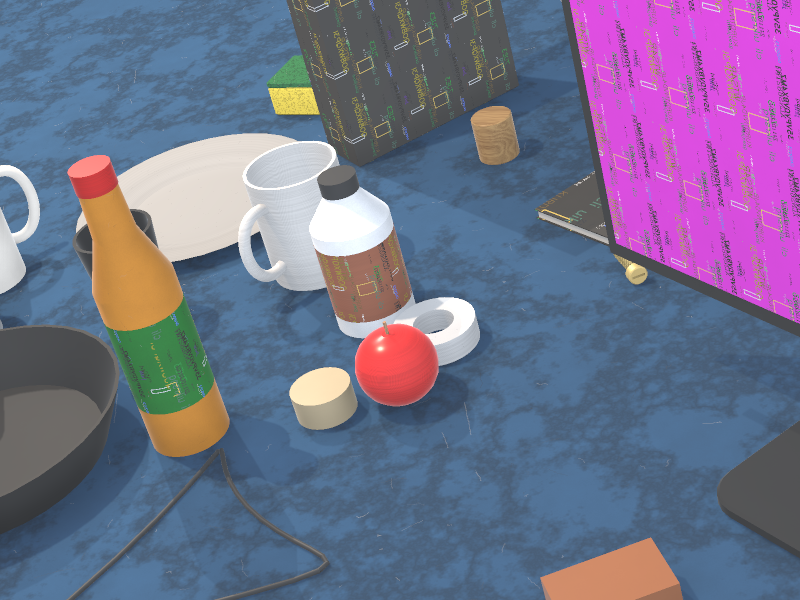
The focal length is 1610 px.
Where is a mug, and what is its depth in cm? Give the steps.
Position in the image: (286, 212)
Edges: (278, 282), (294, 142)
Span in pixels = sqrt((294 - 278)^2 + (282 - 142)^2) = 141 px
Actual span: about 12.1 cm
Distance from the camera = focal length * actual span / span in pixels = 1610 * 12.1 / 141 = 138.2 cm
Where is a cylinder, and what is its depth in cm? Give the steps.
Position in the image: (495, 135)
Edges: (488, 107), (501, 163)
Span in pixels = sqrt((501 - 488)^2 + (163 - 107)^2) = 57 px
Actual span: about 5.2 cm
Distance from the camera = focal length * actual span / span in pixels = 1610 * 5.2 / 57 = 146.9 cm
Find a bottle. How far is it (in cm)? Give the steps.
Position in the image: (148, 320)
Edges: (84, 158), (200, 450)
Span in pixels = sqrt((200 - 84)^2 + (450 - 158)^2) = 314 px
Actual span: about 23.5 cm
Distance from the camera = focal length * actual span / span in pixels = 1610 * 23.5 / 314 = 120.5 cm
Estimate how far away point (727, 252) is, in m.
1.001
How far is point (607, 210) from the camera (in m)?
1.091
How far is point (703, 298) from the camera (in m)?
1.199
